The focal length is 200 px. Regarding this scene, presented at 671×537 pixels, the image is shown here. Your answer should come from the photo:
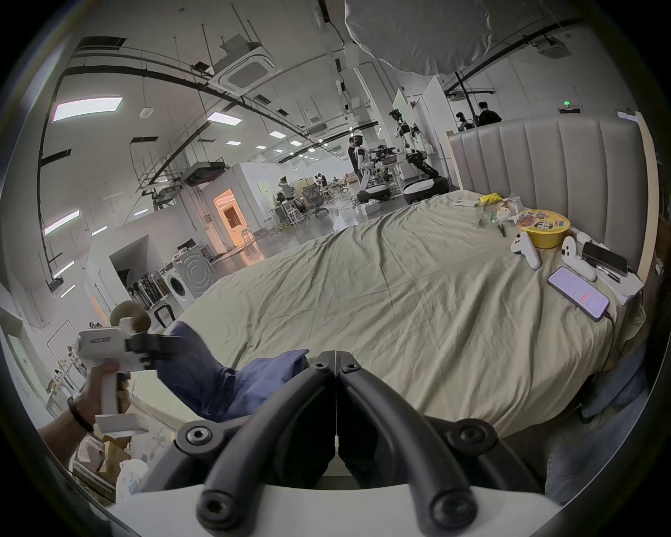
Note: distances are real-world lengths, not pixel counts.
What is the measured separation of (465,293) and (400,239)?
0.405 meters

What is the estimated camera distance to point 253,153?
690.0cm

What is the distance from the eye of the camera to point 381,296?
0.488 m

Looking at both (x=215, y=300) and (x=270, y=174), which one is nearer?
(x=215, y=300)

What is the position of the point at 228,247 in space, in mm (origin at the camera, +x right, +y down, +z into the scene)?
(-4467, -872, 7426)

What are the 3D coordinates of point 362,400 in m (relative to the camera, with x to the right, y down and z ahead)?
(0.011, 0.055, 0.070)

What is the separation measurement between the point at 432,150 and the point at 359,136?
60.47 inches

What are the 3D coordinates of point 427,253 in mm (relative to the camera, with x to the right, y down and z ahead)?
(285, -46, 574)

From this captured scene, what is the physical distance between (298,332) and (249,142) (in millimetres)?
8753

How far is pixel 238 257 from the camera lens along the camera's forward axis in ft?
17.031

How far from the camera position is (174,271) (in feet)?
7.146

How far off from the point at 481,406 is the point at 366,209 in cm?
353.7

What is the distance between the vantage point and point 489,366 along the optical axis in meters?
0.220

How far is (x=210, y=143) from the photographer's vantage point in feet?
18.906

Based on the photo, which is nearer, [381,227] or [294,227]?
[381,227]

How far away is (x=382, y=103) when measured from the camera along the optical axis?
4.400 m

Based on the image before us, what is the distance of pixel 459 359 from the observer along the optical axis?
258 millimetres

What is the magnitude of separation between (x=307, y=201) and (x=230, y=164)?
172.97 inches

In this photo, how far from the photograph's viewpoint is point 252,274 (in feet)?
3.724

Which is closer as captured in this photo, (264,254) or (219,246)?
(264,254)

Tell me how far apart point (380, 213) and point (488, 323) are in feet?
10.460

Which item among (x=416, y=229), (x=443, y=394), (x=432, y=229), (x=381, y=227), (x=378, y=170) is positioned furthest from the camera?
(x=378, y=170)

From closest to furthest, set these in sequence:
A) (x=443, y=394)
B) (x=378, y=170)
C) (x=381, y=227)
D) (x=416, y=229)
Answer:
(x=443, y=394)
(x=416, y=229)
(x=381, y=227)
(x=378, y=170)
